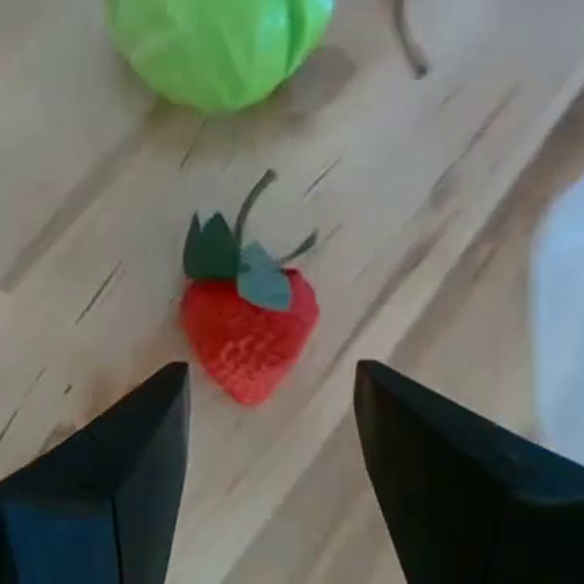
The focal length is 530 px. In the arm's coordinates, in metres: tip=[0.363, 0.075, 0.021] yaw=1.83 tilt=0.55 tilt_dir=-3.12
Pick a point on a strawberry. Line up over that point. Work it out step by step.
Strawberry: pixel (250, 325)
Where the gripper would land: (257, 383)
Error right in the image ~ -0.002 m
Error up in the image ~ 0.014 m
Image right, in the arm's axes = (cos(yaw), sin(yaw)) = (cos(1.83), sin(1.83)) = (-0.256, 0.967)
Image up, in the arm's axes = (-sin(yaw), cos(yaw)) = (-0.967, -0.256)
Move = error right * image right + error up * image up = -0.002 * (-0.256, 0.967) + 0.014 * (-0.967, -0.256) = (-0.013, -0.006) m
New position = tip + move = (0.363, 0.075) + (-0.013, -0.006) = (0.350, 0.069) m
Distance to move = sqrt((-0.013)**2 + (-0.006)**2) = 0.014 m
Lined up before moving (within 0.02 m)? 0.014 < 0.02, so yes
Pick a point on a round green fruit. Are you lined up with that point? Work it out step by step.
Round green fruit: pixel (216, 39)
Where the gripper would land: (257, 383)
Error right in the image ~ -0.013 m
Error up in the image ~ 0.074 m
Image right, in the arm's axes = (cos(yaw), sin(yaw)) = (cos(1.83), sin(1.83)) = (-0.256, 0.967)
Image up, in the arm's axes = (-sin(yaw), cos(yaw)) = (-0.967, -0.256)
Move = error right * image right + error up * image up = -0.013 * (-0.256, 0.967) + 0.074 * (-0.967, -0.256) = (-0.068, -0.032) m
New position = tip + move = (0.363, 0.075) + (-0.068, -0.032) = (0.295, 0.043) m
Distance to move = sqrt((-0.068)**2 + (-0.032)**2) = 0.075 m
Lined up (within 0.02 m)? 0.075 >= 0.02, so no
